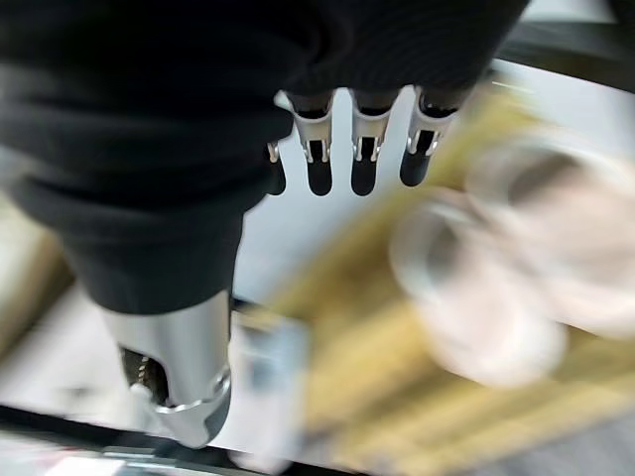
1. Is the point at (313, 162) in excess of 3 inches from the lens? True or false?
True.
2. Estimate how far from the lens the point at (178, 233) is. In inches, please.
2.0 inches.
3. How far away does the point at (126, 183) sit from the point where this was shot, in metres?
0.048 metres.
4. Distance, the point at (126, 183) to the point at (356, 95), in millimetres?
96 millimetres.
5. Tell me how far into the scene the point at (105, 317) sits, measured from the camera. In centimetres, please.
6.1 centimetres.
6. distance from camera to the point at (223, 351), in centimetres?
7.7 centimetres.
